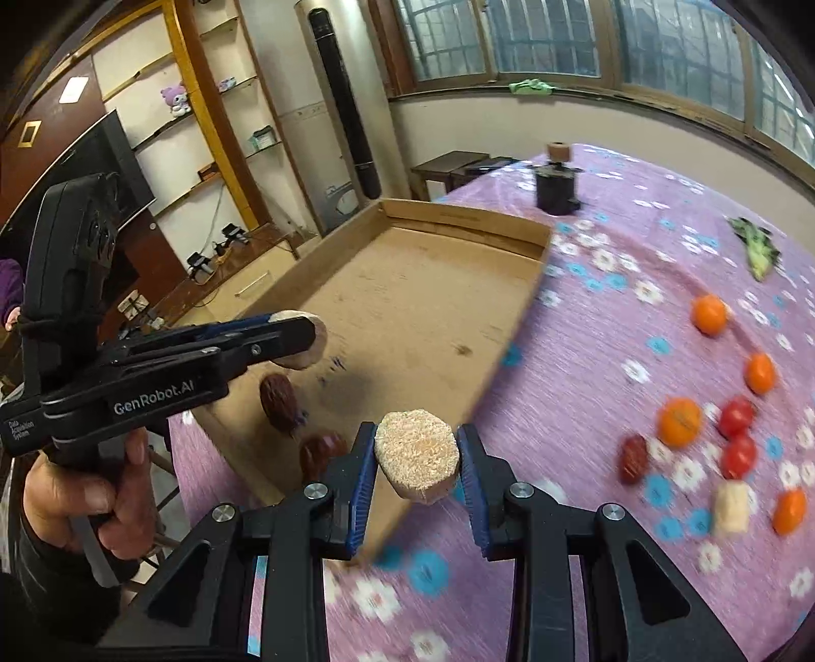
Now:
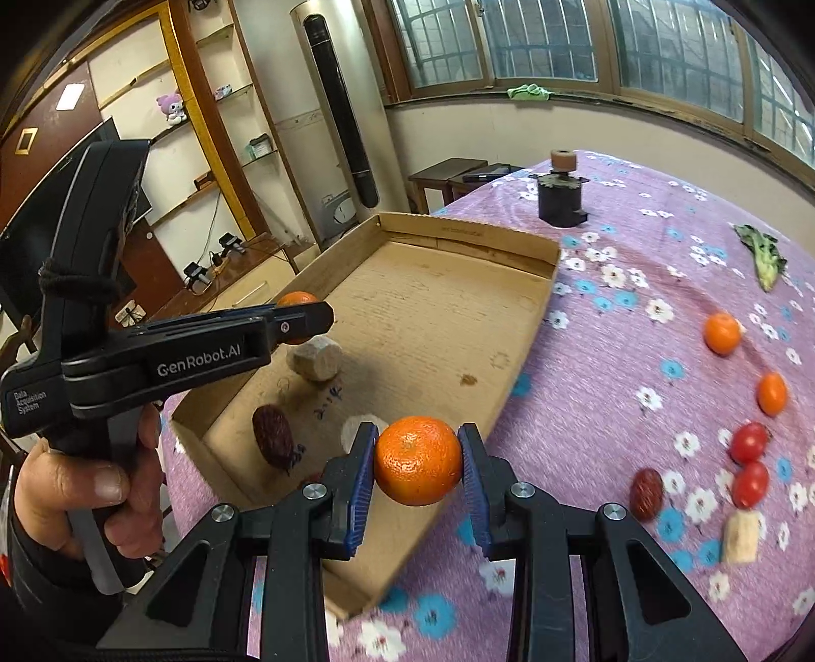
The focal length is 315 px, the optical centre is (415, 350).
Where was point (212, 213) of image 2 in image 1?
[215, 204]
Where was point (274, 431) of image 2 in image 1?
[280, 397]
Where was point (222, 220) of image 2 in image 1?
[225, 211]
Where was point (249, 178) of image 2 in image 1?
[252, 169]
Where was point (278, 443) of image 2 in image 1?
[283, 408]
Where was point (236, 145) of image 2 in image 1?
[240, 137]
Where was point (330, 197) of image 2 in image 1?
[333, 188]
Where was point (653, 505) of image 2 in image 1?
[641, 471]
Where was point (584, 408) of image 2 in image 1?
[572, 377]
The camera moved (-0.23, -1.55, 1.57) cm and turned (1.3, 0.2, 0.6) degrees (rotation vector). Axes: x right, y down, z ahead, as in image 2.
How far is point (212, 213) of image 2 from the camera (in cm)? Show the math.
Same point in image 1: (215, 204)
Lens distortion: too large to triangulate
Estimated depth: about 150.7 cm
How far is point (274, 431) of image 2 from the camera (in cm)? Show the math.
Same point in image 1: (280, 397)
Lens distortion: too large to triangulate
Estimated depth: about 18.5 cm
